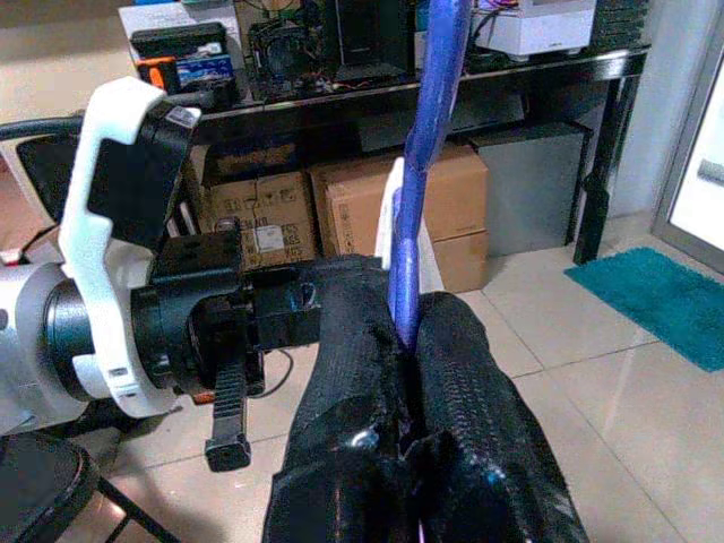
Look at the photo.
Q1. camera to pixel (308, 76) distance pls
A rough figure will do.
A1. About 112 cm.

Q2. Give me the direct distance from pixel (445, 316) to pixel (540, 61). A rough figure will do.
A2. Around 118 cm, point to point.

Q3. Looking at this photo, is pixel (66, 371) farther from the camera than pixel (445, 316)?
A3. yes

Q4. Let me know the depth of pixel (378, 373). A rough figure will do.
A4. That's 7 cm.

Q5. Give me the range from the camera to pixel (446, 351). A rough figure will do.
A5. 7 cm.

Q6. please estimate depth for pixel (598, 221)
A rough figure will do.
A6. 132 cm.

Q7. Camera distance of pixel (540, 61)? A rough figure will do.
A7. About 108 cm from the camera.

